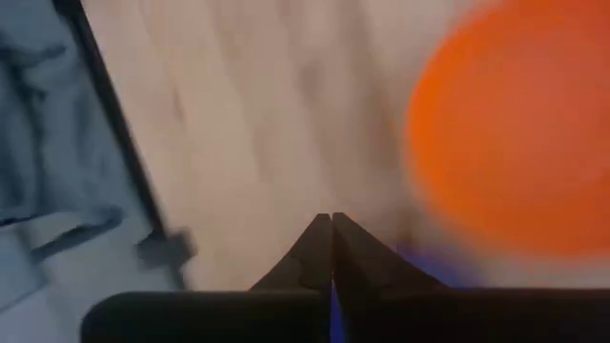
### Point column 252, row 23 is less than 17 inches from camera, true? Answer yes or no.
yes

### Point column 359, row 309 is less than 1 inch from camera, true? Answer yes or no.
no

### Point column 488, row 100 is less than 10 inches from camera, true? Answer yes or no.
yes

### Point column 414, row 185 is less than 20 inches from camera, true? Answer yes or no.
yes

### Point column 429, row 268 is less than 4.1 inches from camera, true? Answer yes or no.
no

